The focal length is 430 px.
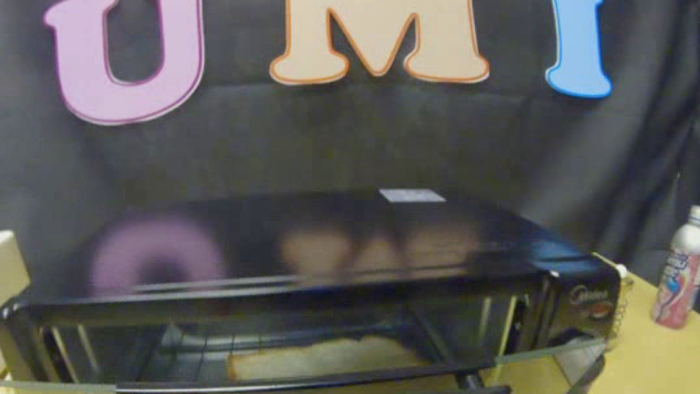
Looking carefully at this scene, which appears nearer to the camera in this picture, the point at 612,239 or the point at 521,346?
the point at 521,346

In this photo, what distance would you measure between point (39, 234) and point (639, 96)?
4.023ft

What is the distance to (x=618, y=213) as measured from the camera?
0.814m

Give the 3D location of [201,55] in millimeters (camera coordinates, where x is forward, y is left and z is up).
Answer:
(605, 220, 264)

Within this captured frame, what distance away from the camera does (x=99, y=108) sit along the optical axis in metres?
0.596

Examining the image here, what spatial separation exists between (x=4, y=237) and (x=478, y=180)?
2.451 feet

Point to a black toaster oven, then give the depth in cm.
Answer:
(312, 260), 20.7 cm

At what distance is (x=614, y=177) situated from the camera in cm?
78.8

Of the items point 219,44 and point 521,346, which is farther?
point 219,44

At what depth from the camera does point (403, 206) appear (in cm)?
33.0

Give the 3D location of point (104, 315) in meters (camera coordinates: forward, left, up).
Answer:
(0.159, 0.108, -0.055)

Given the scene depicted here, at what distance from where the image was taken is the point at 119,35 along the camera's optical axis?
0.574 metres

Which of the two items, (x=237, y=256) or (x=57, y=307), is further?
(x=237, y=256)

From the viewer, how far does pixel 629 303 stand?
54.4 cm

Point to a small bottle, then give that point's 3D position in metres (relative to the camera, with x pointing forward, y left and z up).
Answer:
(681, 271), at (0.450, -0.458, -0.080)

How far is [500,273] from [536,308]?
33 millimetres

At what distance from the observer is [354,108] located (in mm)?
674

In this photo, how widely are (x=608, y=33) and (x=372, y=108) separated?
57.0 centimetres

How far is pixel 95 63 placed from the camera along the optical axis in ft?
1.891
